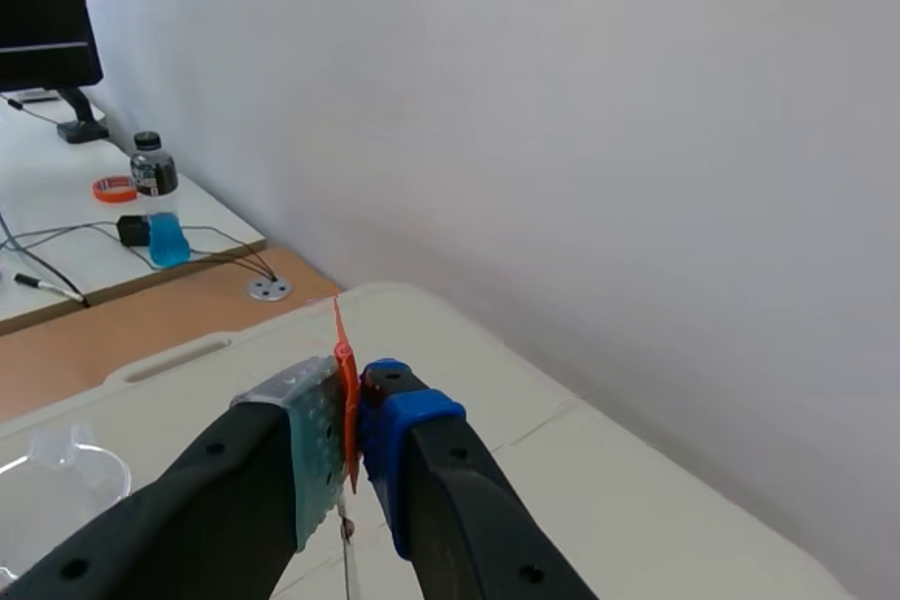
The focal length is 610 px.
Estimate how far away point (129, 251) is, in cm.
108.2
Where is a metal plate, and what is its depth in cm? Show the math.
Location: (265, 290)
Edge pixels: (248, 291), (292, 287)
Apparent size = √((292 - 248)² + (291 - 287)²) = 44 px
Physical size ≈ 7.3 cm
Depth = focal length × physical size / apparent size = 610 × 7.3 / 44 = 101.2 cm
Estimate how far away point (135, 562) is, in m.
0.07
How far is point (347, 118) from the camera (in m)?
0.88
